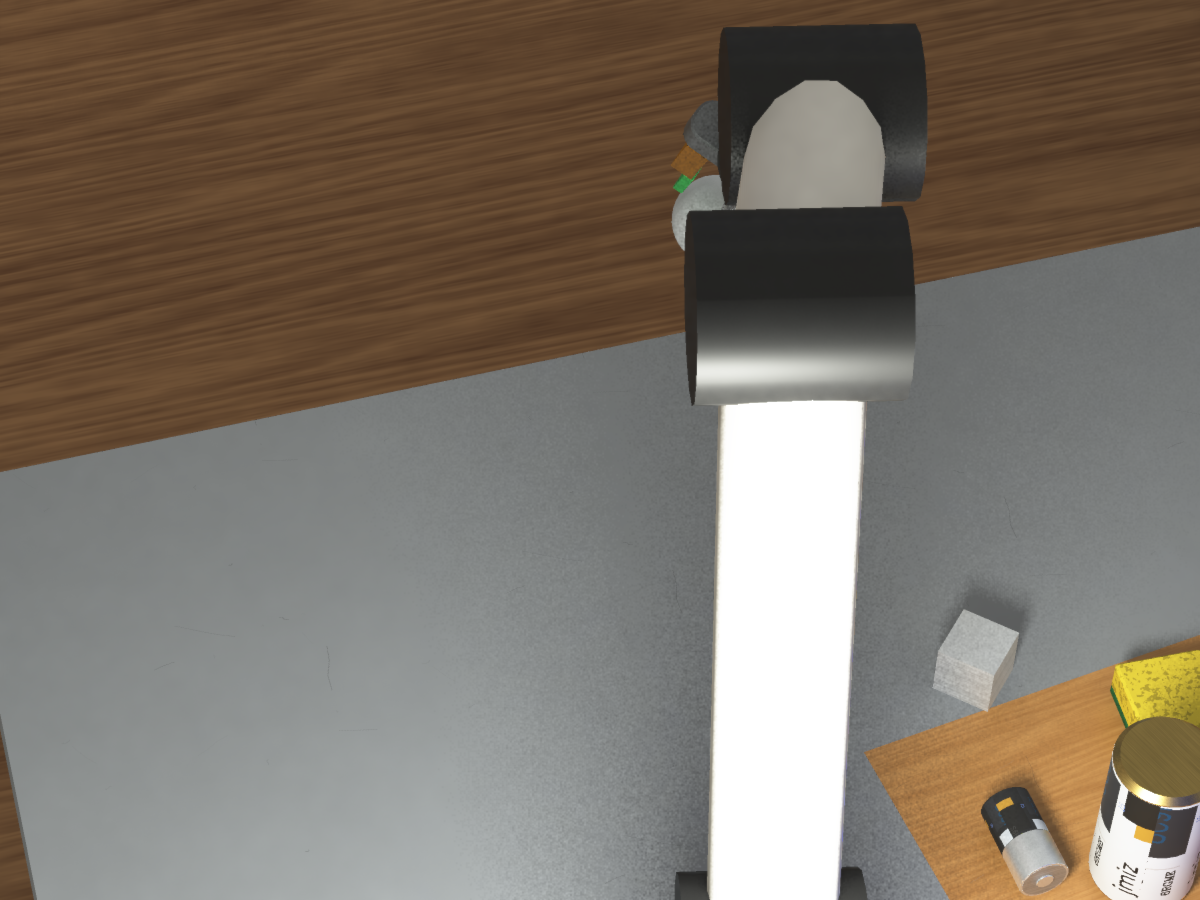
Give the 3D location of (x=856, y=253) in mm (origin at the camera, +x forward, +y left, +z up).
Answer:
(1430, -117, 90)

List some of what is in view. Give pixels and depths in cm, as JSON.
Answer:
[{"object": "cube", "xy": [975, 660], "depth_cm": 202.6}, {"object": "battery", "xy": [1024, 841], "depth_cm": 194.4}]

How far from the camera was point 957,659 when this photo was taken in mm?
2026

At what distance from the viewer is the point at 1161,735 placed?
1887 millimetres

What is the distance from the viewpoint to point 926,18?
11.185ft

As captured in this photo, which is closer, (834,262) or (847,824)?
(834,262)

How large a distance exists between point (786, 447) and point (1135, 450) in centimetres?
77.9

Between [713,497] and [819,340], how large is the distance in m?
0.74

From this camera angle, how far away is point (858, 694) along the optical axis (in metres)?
2.06

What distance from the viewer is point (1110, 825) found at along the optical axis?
1906 mm

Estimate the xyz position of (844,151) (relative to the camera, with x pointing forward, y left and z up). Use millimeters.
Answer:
(1532, -120, 146)

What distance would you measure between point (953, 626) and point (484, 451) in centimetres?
36.3

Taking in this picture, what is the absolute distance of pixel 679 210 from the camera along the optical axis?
191.1cm

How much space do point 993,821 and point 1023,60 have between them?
1.56 m

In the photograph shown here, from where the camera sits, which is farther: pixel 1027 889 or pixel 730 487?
pixel 1027 889

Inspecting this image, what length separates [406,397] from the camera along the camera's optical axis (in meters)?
2.22

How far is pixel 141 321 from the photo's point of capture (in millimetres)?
3103

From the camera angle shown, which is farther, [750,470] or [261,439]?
[261,439]
